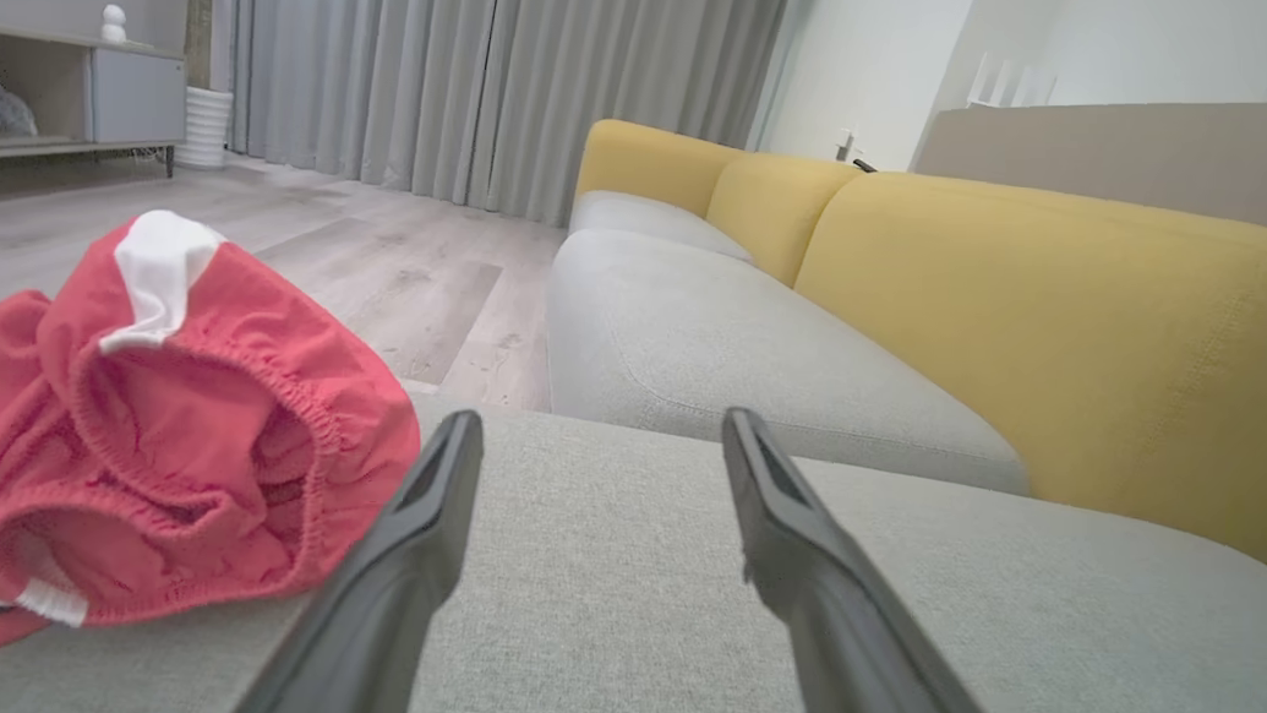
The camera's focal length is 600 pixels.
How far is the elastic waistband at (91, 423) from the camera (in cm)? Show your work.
True size ≈ 12.4 cm
Opposite edges: (64, 285), (131, 623)
Size in the image = √((131 − 64)² + (623 − 285)²) = 345 px
Distance from the camera = focal length × true size / size in the image = 600 × 12.4 / 345 = 21.6 cm
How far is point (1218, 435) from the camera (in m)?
0.64
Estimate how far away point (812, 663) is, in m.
0.07
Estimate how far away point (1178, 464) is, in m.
0.66
